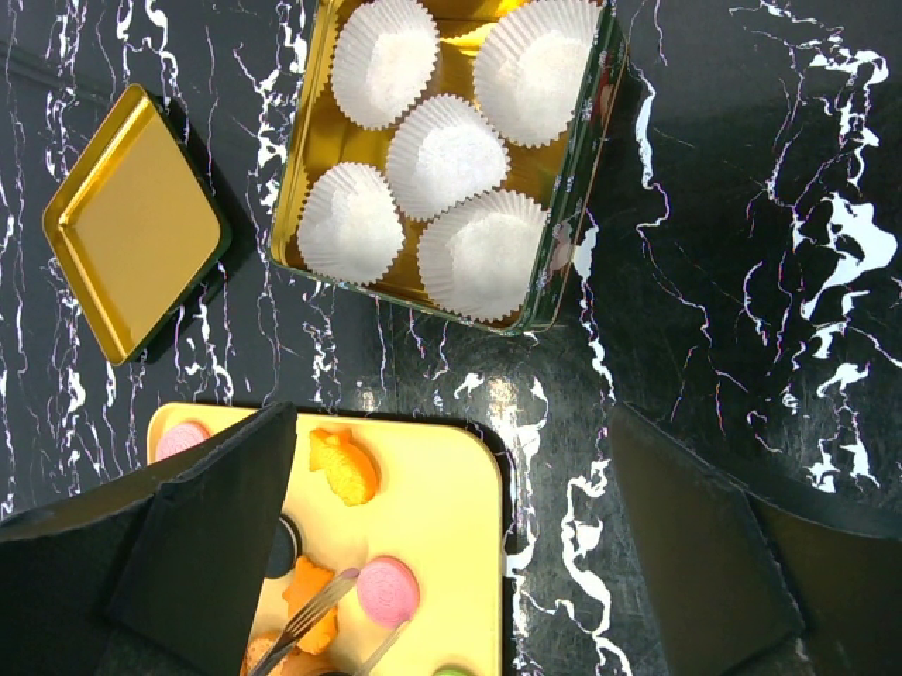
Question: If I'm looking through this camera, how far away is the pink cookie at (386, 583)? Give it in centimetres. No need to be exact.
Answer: 36 centimetres.

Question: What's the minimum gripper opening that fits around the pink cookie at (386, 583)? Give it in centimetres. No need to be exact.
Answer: 4 centimetres.

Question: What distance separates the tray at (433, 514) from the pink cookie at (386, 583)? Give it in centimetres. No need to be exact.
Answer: 6 centimetres.

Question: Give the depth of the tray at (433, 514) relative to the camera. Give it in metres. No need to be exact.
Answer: 0.35 metres.

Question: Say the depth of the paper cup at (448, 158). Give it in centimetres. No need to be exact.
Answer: 30 centimetres.

